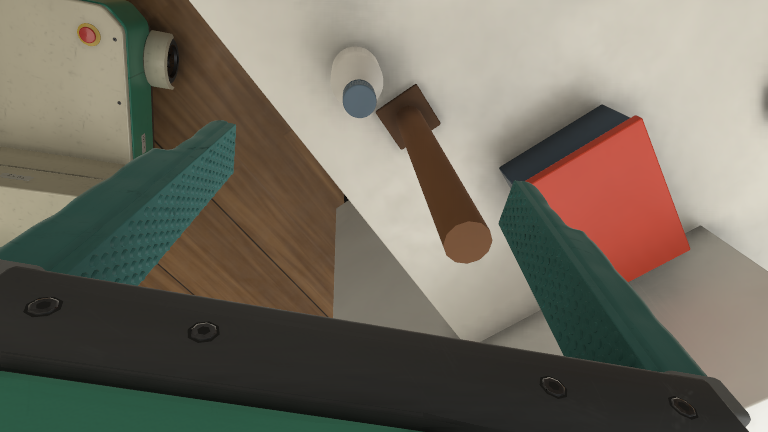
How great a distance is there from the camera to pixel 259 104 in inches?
51.21

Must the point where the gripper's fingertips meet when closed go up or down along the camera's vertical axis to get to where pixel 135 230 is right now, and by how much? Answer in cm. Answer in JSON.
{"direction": "down", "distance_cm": 2.3}

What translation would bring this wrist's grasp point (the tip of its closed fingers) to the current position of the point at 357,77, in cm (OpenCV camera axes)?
(-1.7, -9.3, 14.9)

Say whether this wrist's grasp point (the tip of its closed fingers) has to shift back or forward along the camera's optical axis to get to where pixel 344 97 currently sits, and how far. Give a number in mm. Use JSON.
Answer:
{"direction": "forward", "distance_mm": 126}

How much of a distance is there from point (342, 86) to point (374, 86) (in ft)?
0.09

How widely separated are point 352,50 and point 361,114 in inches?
4.11

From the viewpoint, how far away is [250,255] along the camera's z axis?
60.60 inches

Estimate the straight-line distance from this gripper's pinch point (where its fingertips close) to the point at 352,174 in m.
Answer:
0.30

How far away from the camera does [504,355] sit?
80 millimetres

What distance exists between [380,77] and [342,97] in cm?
4.3

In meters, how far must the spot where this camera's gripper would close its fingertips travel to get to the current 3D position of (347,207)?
1.10

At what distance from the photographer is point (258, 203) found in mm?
1449

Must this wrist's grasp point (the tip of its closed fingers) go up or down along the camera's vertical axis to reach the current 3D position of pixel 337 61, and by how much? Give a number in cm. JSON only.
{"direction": "up", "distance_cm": 12.0}

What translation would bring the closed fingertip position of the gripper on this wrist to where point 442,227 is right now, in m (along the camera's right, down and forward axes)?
(0.038, 0.025, 0.046)

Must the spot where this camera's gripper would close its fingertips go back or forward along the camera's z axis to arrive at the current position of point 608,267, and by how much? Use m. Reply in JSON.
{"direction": "back", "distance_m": 0.062}

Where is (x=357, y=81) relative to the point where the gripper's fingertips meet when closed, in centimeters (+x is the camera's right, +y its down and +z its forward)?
(-1.6, -8.4, 13.1)

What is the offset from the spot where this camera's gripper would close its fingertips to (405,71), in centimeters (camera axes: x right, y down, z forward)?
(2.7, -13.0, 24.7)

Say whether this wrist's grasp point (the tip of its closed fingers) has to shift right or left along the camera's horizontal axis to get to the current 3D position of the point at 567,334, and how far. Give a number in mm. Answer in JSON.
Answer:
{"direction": "right", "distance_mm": 62}

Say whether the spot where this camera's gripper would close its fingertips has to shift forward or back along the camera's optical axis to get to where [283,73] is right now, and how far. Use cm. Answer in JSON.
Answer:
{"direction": "forward", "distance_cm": 23.8}

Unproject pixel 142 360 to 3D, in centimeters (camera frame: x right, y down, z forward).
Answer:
(-3.4, 2.1, 6.3)
